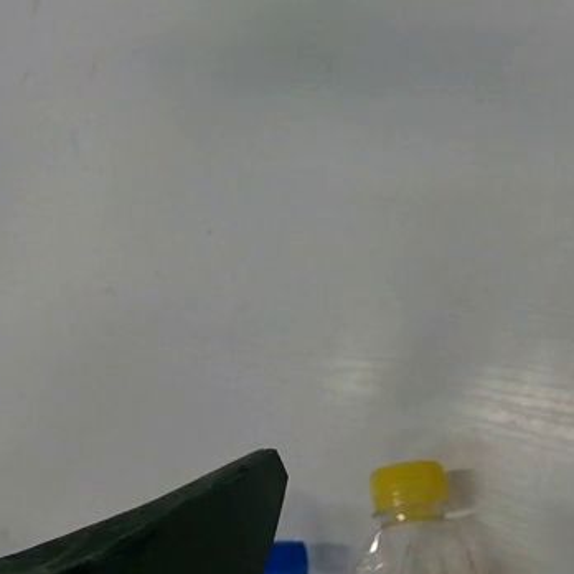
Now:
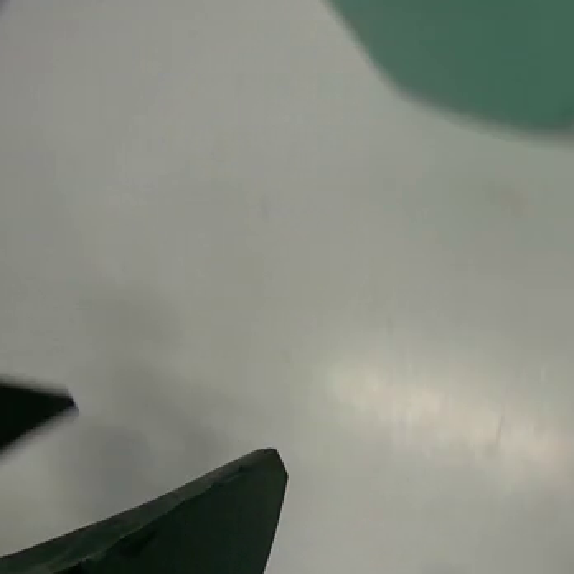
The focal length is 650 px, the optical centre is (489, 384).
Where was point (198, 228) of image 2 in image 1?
[12, 169]
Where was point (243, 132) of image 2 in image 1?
[45, 55]
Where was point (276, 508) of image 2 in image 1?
on the gripper
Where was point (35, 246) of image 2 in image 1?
out of view
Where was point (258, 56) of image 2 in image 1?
out of view
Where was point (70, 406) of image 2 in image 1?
out of view
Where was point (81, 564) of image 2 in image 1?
on the gripper
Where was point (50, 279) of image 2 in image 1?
out of view
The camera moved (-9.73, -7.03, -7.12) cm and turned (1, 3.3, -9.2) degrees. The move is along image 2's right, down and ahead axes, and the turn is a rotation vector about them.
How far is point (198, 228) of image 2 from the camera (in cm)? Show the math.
Match in image 1: (12, 169)
Lens distortion: too large to triangulate
Depth by eye ≈ 48.3 cm
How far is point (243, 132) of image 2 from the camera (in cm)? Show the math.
Match in image 1: (45, 55)
Lens distortion: too large to triangulate
Depth by eye ≈ 49.1 cm
